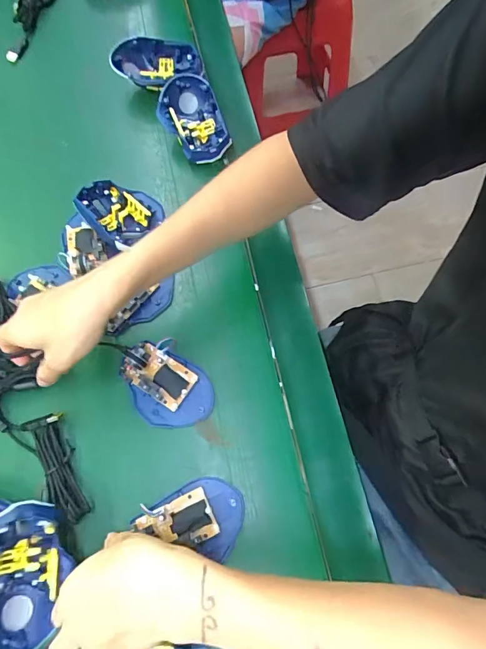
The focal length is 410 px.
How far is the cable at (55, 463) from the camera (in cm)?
41.4
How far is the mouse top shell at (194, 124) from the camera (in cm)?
53.3
